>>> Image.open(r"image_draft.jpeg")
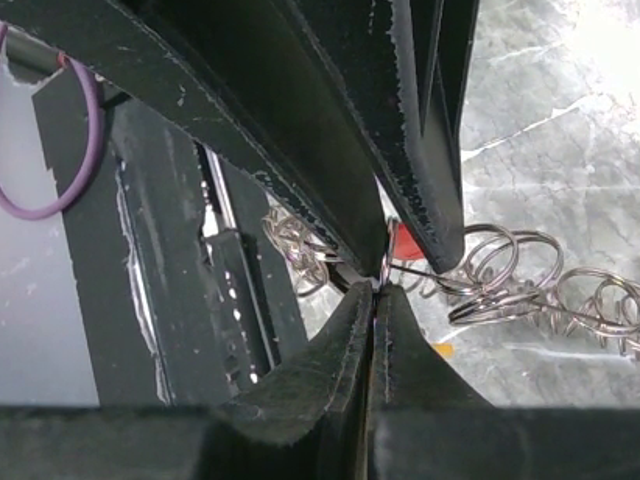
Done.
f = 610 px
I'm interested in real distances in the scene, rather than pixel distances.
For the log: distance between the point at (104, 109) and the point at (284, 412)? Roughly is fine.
406 millimetres
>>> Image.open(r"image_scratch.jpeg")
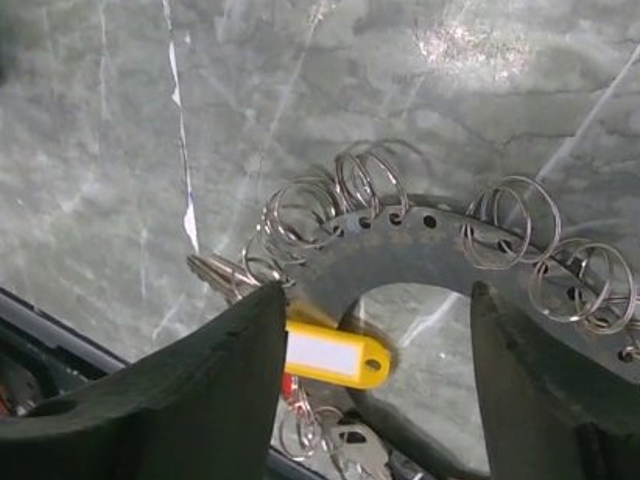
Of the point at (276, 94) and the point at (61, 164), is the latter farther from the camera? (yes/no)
yes
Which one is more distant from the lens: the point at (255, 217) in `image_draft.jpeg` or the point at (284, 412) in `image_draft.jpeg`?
the point at (255, 217) in `image_draft.jpeg`
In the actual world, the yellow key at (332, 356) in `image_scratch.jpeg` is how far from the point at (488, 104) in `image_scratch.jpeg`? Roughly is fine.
110 millimetres
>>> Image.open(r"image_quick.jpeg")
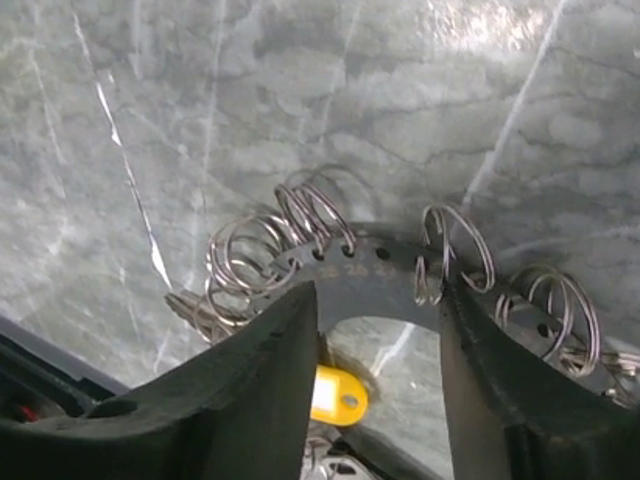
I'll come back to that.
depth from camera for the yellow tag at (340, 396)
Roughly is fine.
207 millimetres
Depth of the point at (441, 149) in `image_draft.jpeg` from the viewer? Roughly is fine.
117 millimetres
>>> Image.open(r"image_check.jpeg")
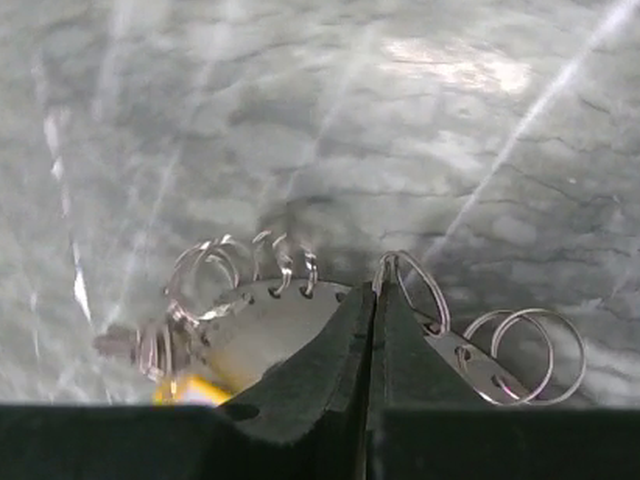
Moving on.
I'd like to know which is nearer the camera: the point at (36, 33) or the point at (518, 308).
the point at (518, 308)
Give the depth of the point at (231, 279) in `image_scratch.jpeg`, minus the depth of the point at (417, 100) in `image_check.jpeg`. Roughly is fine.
118 millimetres
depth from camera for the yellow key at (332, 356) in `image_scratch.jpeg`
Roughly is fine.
222 millimetres
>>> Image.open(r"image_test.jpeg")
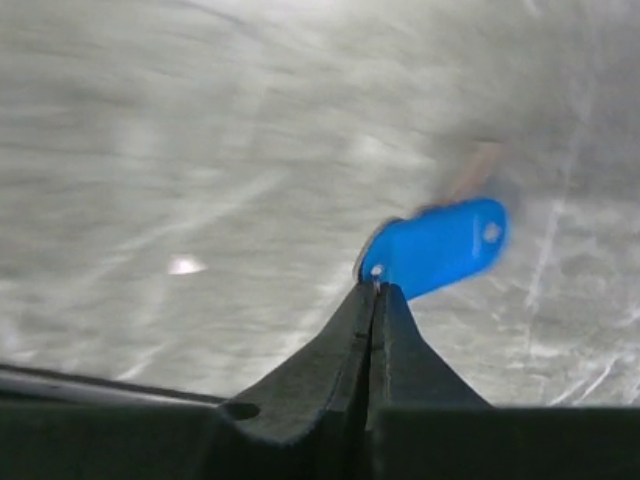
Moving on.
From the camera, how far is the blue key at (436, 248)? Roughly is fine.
168 millimetres
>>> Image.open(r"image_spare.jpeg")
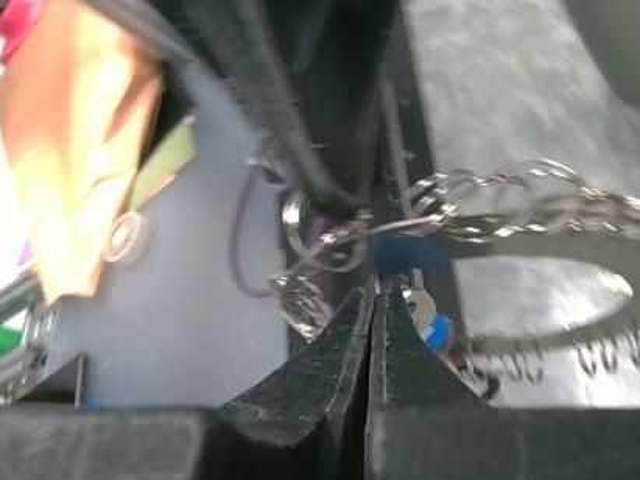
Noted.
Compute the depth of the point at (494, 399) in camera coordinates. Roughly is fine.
365 millimetres
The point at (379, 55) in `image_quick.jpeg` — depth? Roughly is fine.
132 millimetres
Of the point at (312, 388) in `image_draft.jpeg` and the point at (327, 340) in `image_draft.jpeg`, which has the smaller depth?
the point at (312, 388) in `image_draft.jpeg`
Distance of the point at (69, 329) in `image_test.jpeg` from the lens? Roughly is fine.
249 millimetres
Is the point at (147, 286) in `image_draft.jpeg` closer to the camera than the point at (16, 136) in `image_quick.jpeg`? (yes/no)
no
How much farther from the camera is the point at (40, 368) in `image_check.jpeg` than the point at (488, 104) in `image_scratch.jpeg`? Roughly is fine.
148 millimetres
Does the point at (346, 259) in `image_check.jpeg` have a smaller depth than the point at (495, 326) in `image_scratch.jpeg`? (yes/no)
no
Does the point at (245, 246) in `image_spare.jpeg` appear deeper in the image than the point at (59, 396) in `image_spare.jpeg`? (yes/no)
no
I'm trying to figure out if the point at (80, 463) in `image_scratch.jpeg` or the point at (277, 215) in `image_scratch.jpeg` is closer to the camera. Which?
the point at (80, 463) in `image_scratch.jpeg`
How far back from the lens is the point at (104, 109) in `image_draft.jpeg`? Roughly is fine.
440 millimetres
